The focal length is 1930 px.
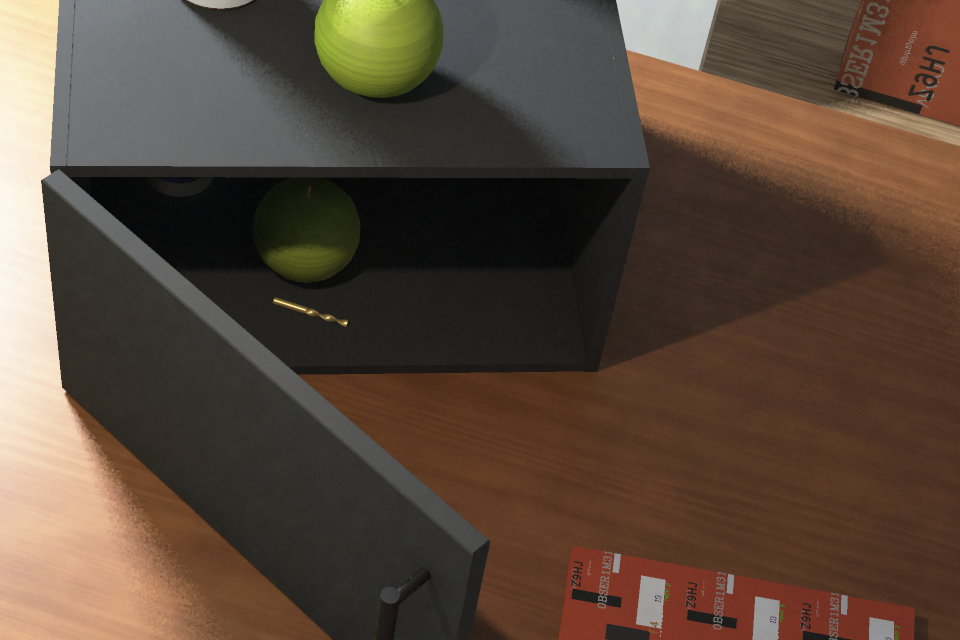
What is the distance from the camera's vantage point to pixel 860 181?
5.112 feet

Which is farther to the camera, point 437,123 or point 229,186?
point 229,186

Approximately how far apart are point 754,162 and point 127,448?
56.1 cm

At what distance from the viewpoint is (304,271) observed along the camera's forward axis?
4.529ft

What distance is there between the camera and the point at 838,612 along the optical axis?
1287mm

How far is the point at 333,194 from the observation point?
1.38 m

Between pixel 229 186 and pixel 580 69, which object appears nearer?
pixel 580 69

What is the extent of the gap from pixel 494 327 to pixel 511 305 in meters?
0.03

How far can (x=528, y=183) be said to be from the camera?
1.50 meters

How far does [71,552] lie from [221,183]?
0.33 metres

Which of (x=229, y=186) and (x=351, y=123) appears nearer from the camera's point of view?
(x=351, y=123)

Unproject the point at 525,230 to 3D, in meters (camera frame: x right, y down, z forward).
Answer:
(0.035, -0.068, 1.473)

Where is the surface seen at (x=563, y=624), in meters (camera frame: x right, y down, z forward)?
(0.054, 0.198, 1.259)

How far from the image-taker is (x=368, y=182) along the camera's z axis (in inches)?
58.53

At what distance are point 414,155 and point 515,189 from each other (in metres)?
0.28

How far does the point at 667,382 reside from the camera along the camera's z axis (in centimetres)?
140.9

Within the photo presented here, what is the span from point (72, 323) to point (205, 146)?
0.16 metres

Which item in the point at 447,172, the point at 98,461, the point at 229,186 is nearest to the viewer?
the point at 447,172

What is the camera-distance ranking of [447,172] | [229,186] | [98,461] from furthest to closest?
[229,186], [98,461], [447,172]

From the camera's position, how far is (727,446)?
4.524 ft

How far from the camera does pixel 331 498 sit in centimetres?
113.3

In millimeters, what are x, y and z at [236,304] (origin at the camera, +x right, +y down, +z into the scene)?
(-176, -11, 1399)

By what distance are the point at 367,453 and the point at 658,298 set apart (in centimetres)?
43.7
